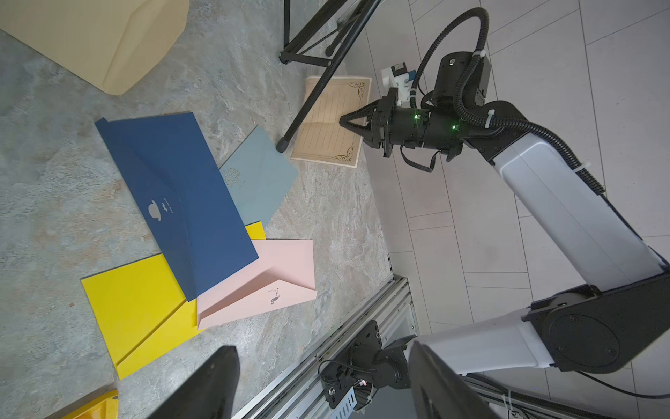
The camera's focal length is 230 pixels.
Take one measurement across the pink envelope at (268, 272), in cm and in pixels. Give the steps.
Real size ~ 19.4 cm
Opposite edges: (208, 289), (313, 261)
Apparent size = sqrt((313 - 208)**2 + (289 - 261)**2) = 109 px
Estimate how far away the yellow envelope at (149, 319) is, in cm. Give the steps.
Real size ~ 10.9 cm
Opposite edges: (128, 264), (163, 354)
Apparent size = sqrt((163 - 128)**2 + (354 - 264)**2) = 97 px
Depth = focal length * real size / apparent size = 230 * 10.9 / 97 = 25.8 cm
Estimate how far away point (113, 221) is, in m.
0.26
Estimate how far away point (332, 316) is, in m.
0.49
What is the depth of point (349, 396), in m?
0.49
